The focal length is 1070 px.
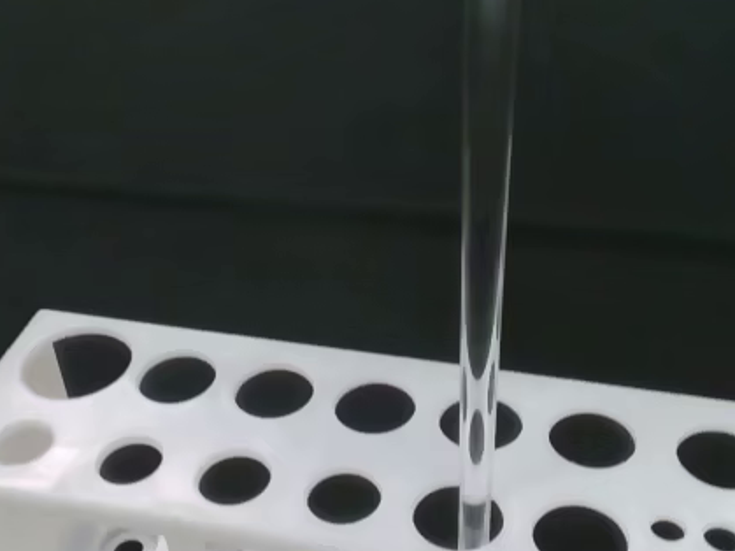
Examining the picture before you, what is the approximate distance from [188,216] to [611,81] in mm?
264

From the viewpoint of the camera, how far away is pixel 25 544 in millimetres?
310

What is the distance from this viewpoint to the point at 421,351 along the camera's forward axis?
43.9 cm

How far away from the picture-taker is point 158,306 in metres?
0.468

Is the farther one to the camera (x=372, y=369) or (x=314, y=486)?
(x=372, y=369)

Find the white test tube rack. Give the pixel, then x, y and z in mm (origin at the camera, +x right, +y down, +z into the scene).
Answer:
[363,481], at (-1, 52, 268)

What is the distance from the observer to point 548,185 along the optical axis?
539 mm

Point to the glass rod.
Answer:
(490, 227)

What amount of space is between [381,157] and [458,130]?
4.9 cm

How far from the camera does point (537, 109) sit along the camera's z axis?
60.2 centimetres

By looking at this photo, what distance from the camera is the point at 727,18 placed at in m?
0.688

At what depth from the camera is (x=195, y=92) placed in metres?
0.632

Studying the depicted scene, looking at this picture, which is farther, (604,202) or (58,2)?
(58,2)

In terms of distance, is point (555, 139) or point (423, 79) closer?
point (555, 139)

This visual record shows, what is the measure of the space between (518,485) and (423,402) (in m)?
0.037

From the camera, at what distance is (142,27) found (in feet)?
2.324

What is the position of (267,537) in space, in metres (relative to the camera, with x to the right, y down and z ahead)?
(-0.024, 0.062, 0.252)

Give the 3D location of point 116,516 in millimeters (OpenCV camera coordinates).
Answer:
(-62, 59, 262)

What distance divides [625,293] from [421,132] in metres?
0.169
